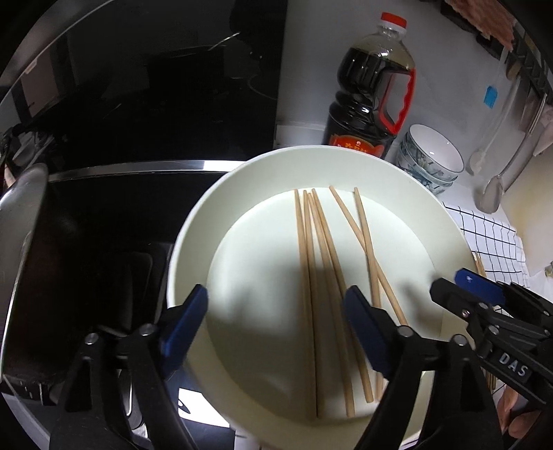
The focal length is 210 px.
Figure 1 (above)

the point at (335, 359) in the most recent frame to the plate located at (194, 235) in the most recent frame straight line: 16 centimetres.
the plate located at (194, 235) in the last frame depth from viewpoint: 15 centimetres.
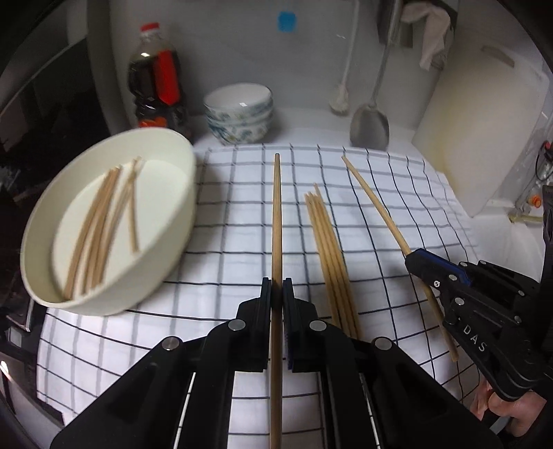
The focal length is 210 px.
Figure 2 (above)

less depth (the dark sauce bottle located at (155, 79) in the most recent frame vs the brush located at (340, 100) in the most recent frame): The dark sauce bottle.
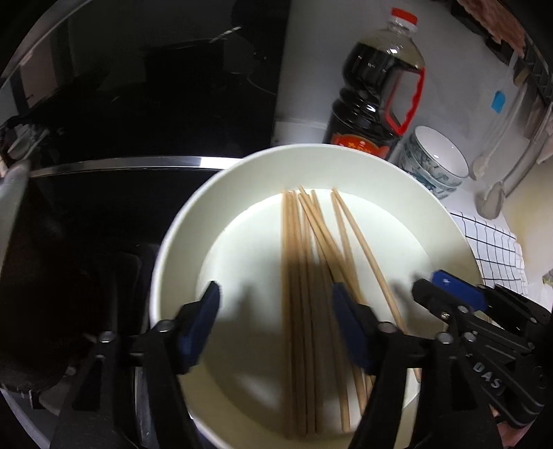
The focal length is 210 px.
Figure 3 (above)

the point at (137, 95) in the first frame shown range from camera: 20 centimetres.
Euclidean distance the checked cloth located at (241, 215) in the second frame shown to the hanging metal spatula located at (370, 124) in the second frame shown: 30 centimetres.
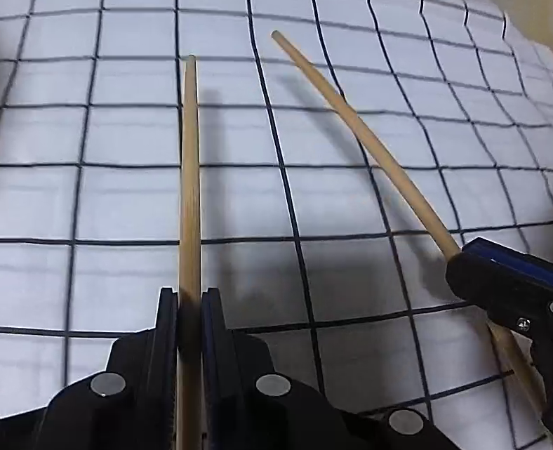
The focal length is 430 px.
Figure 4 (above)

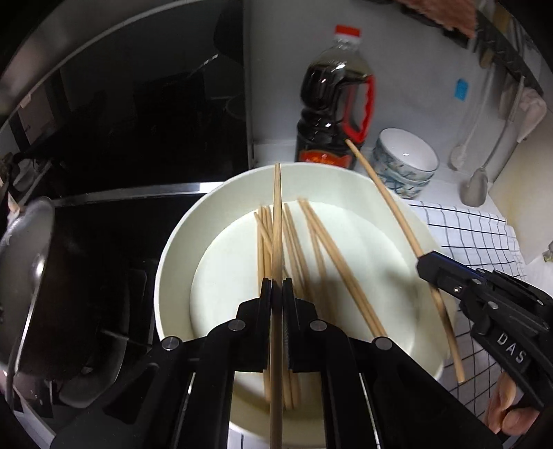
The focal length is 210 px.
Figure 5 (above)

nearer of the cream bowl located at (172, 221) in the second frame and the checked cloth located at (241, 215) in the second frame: The cream bowl.
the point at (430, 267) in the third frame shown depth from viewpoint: 20 centimetres.
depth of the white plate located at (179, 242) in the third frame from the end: 14 centimetres.
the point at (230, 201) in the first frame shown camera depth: 19 centimetres.
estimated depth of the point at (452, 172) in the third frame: 21 centimetres.
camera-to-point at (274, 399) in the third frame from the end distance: 12 centimetres.
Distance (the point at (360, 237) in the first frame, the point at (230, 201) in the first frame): 14 centimetres.
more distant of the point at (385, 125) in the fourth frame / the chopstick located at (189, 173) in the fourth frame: The point at (385, 125) in the fourth frame.
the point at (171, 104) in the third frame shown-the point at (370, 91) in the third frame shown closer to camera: The point at (370, 91) in the third frame shown.
